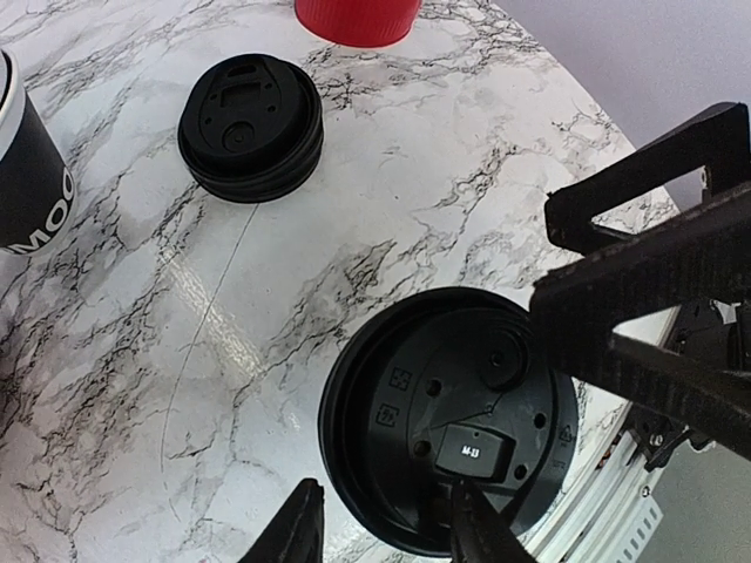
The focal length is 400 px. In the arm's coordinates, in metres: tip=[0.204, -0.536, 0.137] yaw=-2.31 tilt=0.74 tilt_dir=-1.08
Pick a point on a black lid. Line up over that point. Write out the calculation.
Black lid: pixel (251, 122)
Spot straight below the gripper: (380, 490)
Gap right in the picture ~ -0.050 m
Gap up in the picture ~ 0.167 m
Picture right, in the arm's axes = (cos(yaw), sin(yaw)) = (cos(-2.31), sin(-2.31)) = (-0.674, -0.739)
Picture up, in the arm's axes = (-sin(yaw), cos(yaw)) = (0.739, -0.674)
Move = gap right * picture right + gap up * picture up = -0.050 * (-0.674, -0.739) + 0.167 * (0.739, -0.674) = (0.157, -0.076) m
New position = tip + move = (0.204, -0.536) + (0.157, -0.076) = (0.361, -0.612) m
Distance to move = sqrt(0.157**2 + (-0.076)**2) = 0.174 m
Lined up already (within 0.02 m)? 0.174 >= 0.02, so no
